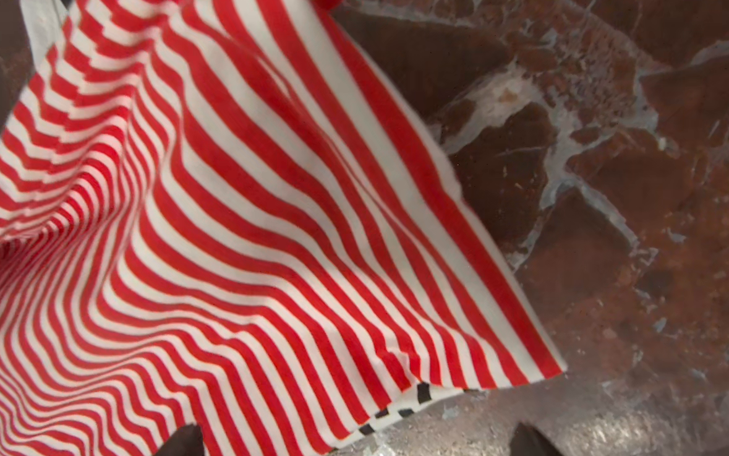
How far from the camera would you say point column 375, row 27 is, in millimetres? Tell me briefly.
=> From where the picture was taken, point column 375, row 27 is about 166 mm away.
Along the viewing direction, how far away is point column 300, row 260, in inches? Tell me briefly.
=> Seen from the camera, point column 300, row 260 lies at a depth of 5.6 in.
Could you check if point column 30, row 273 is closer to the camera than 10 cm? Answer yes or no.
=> No.
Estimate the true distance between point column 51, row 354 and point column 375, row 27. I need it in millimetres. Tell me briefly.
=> Measured in 3D, the distance from point column 51, row 354 to point column 375, row 27 is 192 mm.
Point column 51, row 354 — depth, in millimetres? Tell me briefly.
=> In camera coordinates, point column 51, row 354 has a depth of 183 mm.
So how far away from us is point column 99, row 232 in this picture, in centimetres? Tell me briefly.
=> In this image, the depth of point column 99, row 232 is roughly 16.4 cm.
